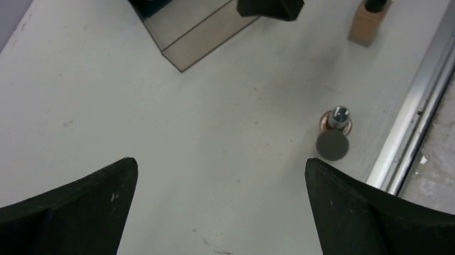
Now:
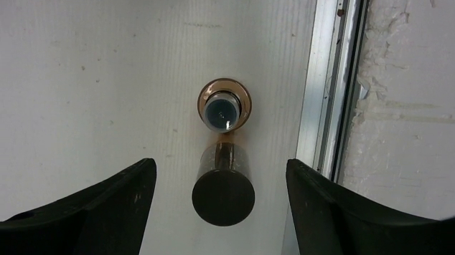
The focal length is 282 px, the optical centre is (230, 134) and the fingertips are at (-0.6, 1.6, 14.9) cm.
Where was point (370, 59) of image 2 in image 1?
[433, 140]
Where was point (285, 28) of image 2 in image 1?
[381, 106]
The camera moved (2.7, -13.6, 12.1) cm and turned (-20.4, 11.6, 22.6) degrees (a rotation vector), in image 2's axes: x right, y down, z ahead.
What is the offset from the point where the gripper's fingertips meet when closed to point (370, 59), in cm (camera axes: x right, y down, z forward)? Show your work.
Match in image 1: (433, 140)
Lens distortion: small
Corrected for the turn = (433, 140) rotated by (20.4, -11.6, -22.6) degrees = (341, -25)
Disparity in y = -25 − 59 = -84 px
Pixels from centre = -25 − 134 = -159 px
Depth = (focal length × move down − pixels from centre × move ahead) / disparity = (282 × (-13.6) − (-159) × 12.1) / (-84) = (-3835.2 − (-1923.9)) / (-84) = -1911.3 / (-84) = 22.8 cm
Right of the camera ≈ 11.4 cm
Down from the camera ≈ -6.2 cm
Offset = (right, down, depth) − fingertips = (11.4, -6.2, 22.8) − (-0.6, 1.6, 14.9) = (12.0, -7.8, 7.9) cm
Between the fingers? no
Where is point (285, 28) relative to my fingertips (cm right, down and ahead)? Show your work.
Match in image 1: (381, 106)
Lens distortion: small
Corrected for the turn = (381, 106) rotated by (20.4, -11.6, -22.6) degrees = (287, -45)
Disparity in y = -45 − 28 = -73 px
Pixels from centre = -45 − 134 = -179 px
Depth = (focal length × move down − pixels from centre × move ahead) / disparity = (282 × (-13.6) − (-179) × 12.1) / (-73) = (-3835.2 − (-2165.9)) / (-73) = -1669.3 / (-73) = 22.9 cm
Right of the camera = (x − centre x) × depth / focal length = (285 − 230) × 22.9 / 282 = 4.5 cm
Down from the camera = (y − centre y) × depth / focal length = (28 − 134) × 22.9 / 282 = -8.6 cm
Offset = (right, down, depth) − fingertips = (4.5, -8.6, 22.9) − (-0.6, 1.6, 14.9) = (5.1, -10.2, 8.0) cm
Between the fingers? no
